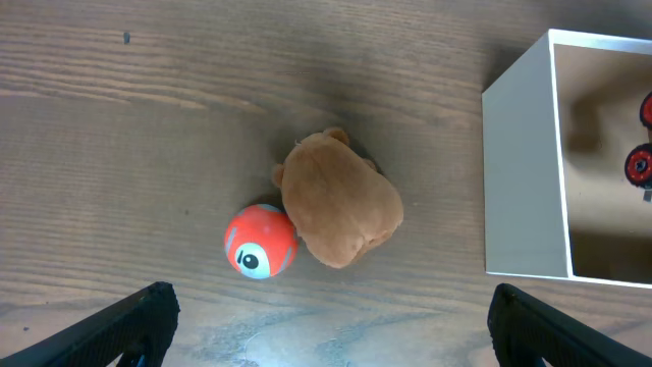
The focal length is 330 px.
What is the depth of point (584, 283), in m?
0.311
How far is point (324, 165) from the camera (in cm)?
23.6
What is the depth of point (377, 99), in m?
0.341
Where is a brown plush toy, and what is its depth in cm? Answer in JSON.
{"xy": [342, 204], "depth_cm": 22.8}
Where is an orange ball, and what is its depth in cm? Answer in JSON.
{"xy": [261, 244], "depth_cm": 24.5}
